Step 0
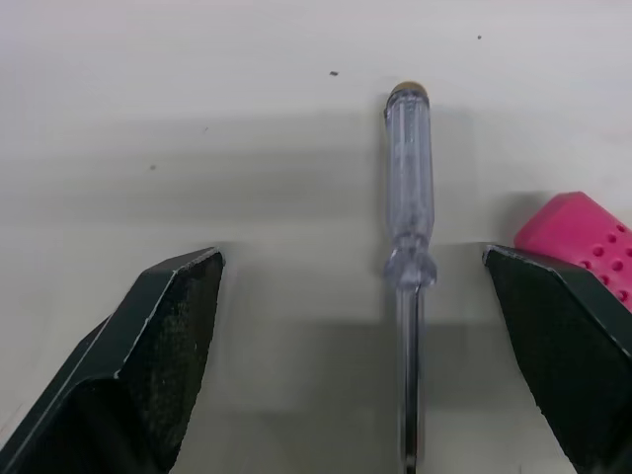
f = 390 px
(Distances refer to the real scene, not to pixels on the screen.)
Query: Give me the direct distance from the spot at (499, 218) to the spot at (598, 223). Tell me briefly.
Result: I'd say 2.2 cm.
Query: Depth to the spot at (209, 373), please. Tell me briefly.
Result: Depth: 9.6 cm.
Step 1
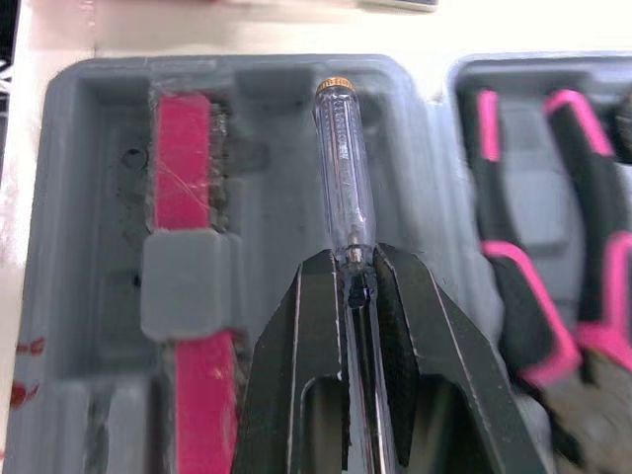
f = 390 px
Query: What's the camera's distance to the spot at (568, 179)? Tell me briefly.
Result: It's 12.9 cm away.
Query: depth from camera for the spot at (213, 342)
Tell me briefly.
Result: 10.5 cm from the camera.
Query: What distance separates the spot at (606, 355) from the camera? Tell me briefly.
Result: 11.1 cm from the camera.
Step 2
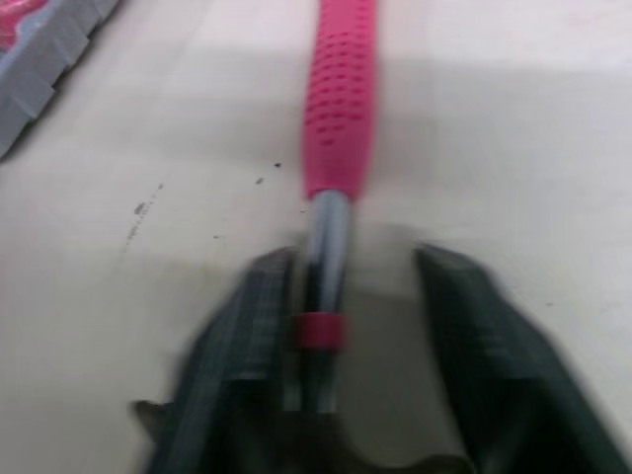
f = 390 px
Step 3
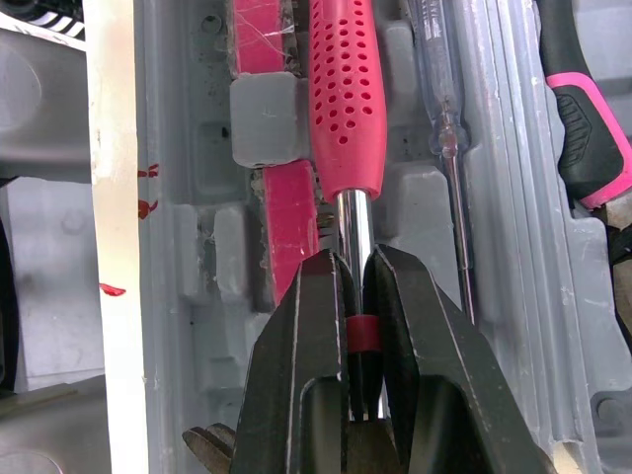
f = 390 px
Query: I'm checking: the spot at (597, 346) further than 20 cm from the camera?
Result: No
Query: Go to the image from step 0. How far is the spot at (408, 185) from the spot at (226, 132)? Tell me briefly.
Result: Straight line: 6.1 cm.
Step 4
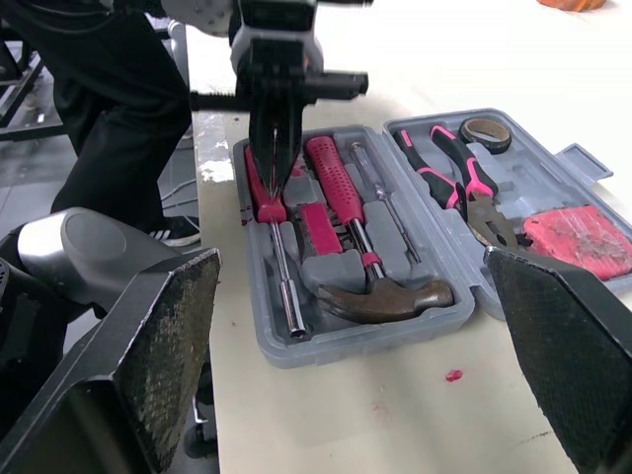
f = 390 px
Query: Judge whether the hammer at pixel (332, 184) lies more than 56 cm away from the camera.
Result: No
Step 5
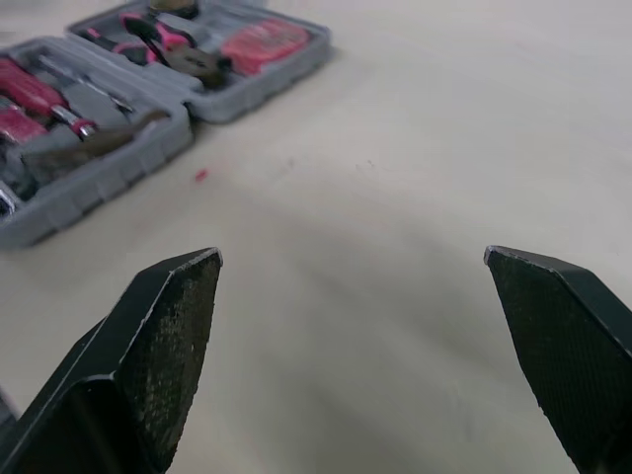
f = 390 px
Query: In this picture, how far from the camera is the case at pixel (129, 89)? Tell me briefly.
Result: Maybe 24.8 cm.
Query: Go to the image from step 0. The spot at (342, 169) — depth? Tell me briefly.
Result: Roughly 11.5 cm from the viewpoint.
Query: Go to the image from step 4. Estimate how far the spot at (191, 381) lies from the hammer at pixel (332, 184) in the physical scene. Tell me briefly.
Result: About 21.5 cm, straight-line.
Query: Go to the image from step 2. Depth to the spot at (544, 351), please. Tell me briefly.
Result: The spot at (544, 351) sits about 6.4 cm away.
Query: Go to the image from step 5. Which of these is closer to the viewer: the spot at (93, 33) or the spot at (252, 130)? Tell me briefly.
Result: Going with the spot at (252, 130).
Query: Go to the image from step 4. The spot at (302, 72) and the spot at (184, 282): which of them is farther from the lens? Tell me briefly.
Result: Probably the spot at (302, 72).
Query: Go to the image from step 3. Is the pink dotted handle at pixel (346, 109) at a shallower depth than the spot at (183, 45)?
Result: Yes
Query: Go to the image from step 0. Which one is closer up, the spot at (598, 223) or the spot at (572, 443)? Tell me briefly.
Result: The spot at (572, 443) is nearer the lens.
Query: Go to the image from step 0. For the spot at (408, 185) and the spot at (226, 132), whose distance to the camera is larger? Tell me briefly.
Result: The spot at (226, 132) is the farther one.
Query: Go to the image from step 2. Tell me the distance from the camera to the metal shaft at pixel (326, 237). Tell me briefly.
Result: Approximately 9.9 cm.
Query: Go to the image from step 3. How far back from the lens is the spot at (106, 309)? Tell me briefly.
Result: The camera is 14.5 cm from the spot at (106, 309).
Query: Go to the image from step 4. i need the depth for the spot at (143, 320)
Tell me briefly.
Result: Depth: 6.3 cm.
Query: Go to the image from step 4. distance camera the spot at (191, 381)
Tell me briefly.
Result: Around 7.9 cm.
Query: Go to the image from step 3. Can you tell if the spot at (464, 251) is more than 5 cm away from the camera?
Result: Yes
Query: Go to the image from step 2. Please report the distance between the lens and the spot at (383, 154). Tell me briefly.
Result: I'd estimate 11.6 cm.
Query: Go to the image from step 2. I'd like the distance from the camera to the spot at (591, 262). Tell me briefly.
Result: The spot at (591, 262) sits about 9.6 cm away.
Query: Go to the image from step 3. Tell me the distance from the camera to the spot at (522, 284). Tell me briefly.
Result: It's 11.5 cm away.
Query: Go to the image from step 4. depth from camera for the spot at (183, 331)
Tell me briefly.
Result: The camera is 7.7 cm from the spot at (183, 331).
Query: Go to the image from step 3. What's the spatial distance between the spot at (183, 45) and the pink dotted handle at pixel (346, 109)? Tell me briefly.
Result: I get 7.3 cm.
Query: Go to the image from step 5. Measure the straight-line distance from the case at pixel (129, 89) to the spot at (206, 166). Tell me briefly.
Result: I get 8.6 cm.
